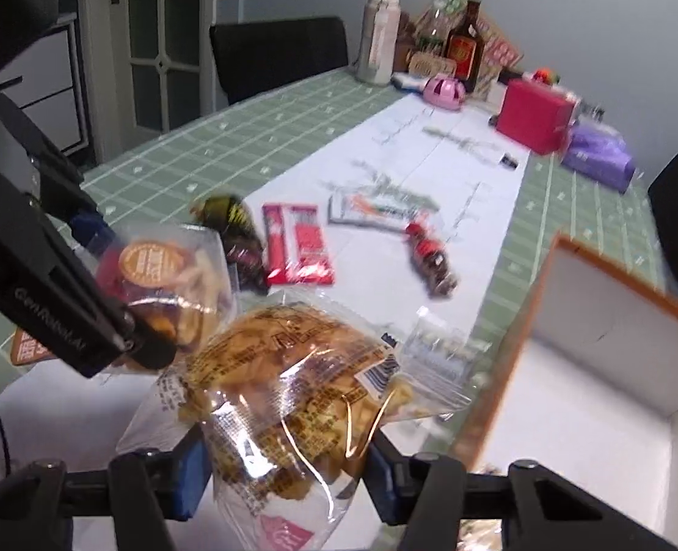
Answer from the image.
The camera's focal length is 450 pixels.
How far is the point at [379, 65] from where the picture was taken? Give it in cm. 95.6 cm.
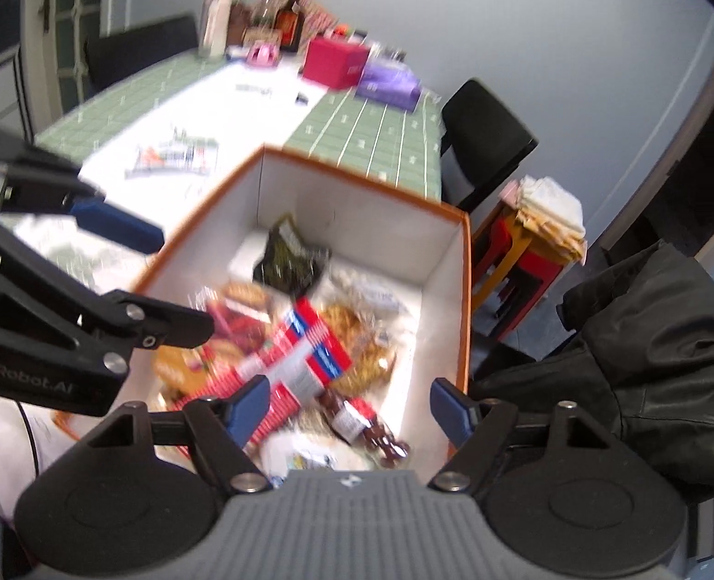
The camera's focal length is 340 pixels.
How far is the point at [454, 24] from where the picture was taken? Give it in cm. 78.4 cm.
